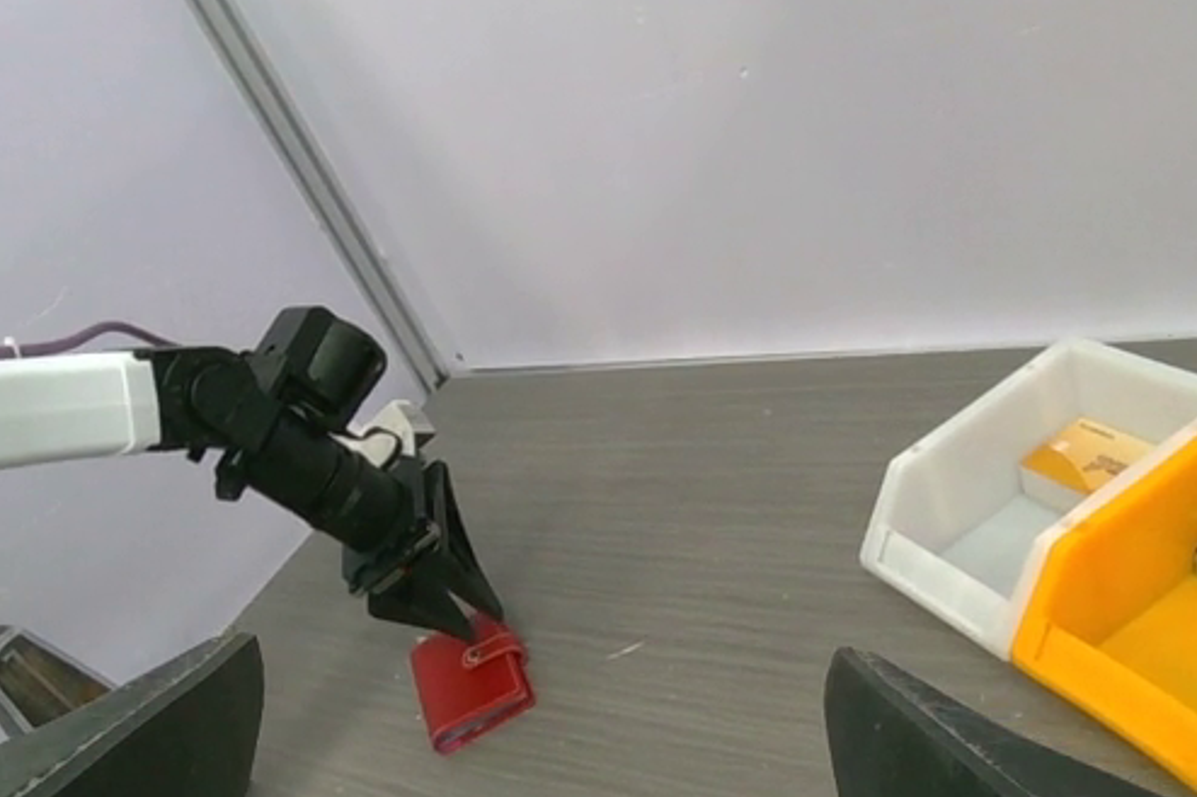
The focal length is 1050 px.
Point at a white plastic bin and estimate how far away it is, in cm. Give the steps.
Location: (1079, 376)
Endpoints: (915, 599), (1134, 356)
Span in the image = √((1134 - 915)² + (599 - 356)²) = 327 px
Actual span ≈ 18.8 cm
Depth = focal length × actual span / span in the image = 1050 × 18.8 / 327 = 60.4 cm
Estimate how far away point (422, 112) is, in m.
0.945
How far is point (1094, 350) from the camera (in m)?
0.611
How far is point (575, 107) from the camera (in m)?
0.857
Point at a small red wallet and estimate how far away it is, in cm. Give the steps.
Location: (473, 681)
Endpoints: (422, 703), (523, 658)
Span in the image = √((523 - 422)² + (703 - 658)²) = 111 px
Actual span ≈ 7.8 cm
Depth = focal length × actual span / span in the image = 1050 × 7.8 / 111 = 73.8 cm
